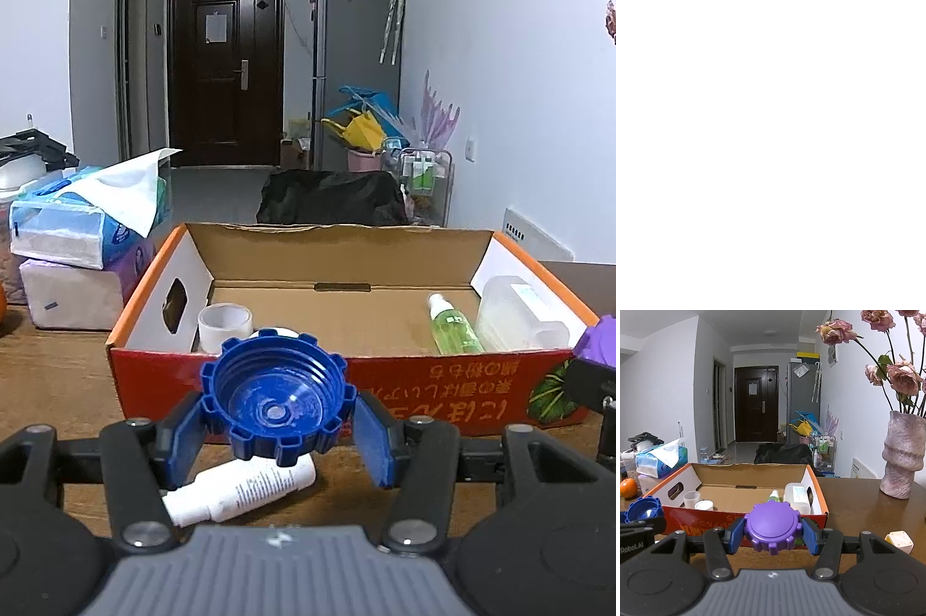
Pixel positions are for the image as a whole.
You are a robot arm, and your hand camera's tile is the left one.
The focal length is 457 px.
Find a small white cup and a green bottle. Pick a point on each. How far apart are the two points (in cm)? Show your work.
Small white cup: at (225, 322), depth: about 38.3 cm
Green bottle: at (450, 331), depth: about 34.6 cm
Offset across the image: about 18.3 cm
Depth offset = 38.3 - 34.6 = 3.7 cm
Distance = sqrt(offset across the image^2 + depth offset^2) = sqrt(18.3^2 + 3.7^2) = 18.7 cm
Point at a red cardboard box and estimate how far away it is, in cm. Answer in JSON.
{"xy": [436, 400], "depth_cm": 25.7}
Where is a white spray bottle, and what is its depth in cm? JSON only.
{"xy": [241, 490], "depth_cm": 21.5}
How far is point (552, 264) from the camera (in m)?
0.557
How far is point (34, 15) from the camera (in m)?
2.007
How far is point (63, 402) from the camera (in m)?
0.301
